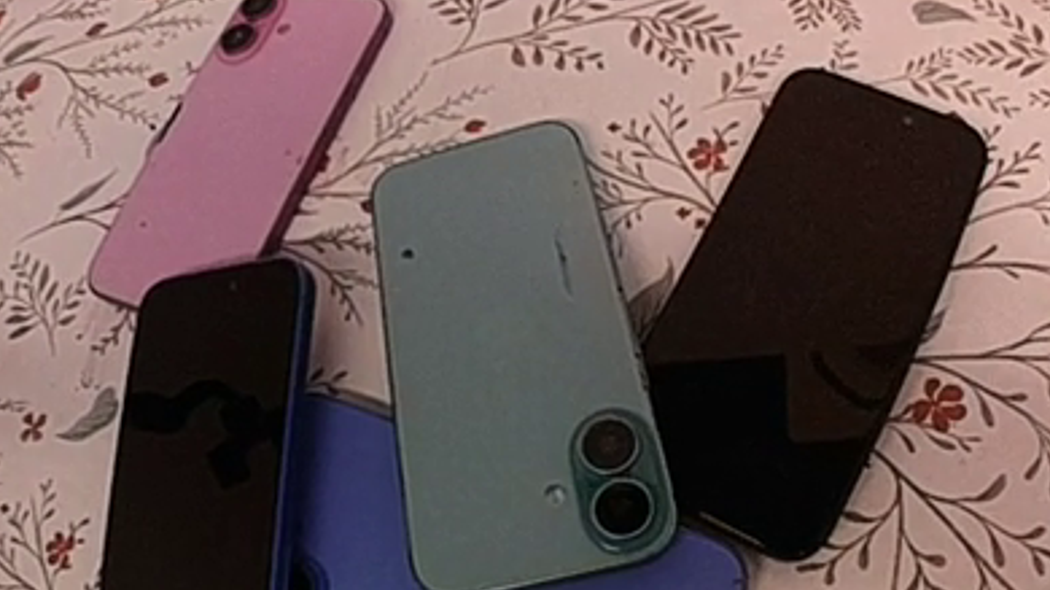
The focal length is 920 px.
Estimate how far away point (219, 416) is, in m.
0.268
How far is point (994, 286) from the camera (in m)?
0.234
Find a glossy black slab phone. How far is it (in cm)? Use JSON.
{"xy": [790, 327], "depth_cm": 24.2}
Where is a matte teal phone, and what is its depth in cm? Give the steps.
Location: (534, 470)
Edge pixels: (390, 385), (630, 334)
Span in pixels = sqrt((630 - 390)^2 + (385 - 334)^2) = 245 px
Real span: about 6.9 cm
Distance from the camera = focal length * real span / span in pixels = 920 * 6.9 / 245 = 25.9 cm
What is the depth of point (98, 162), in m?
0.356
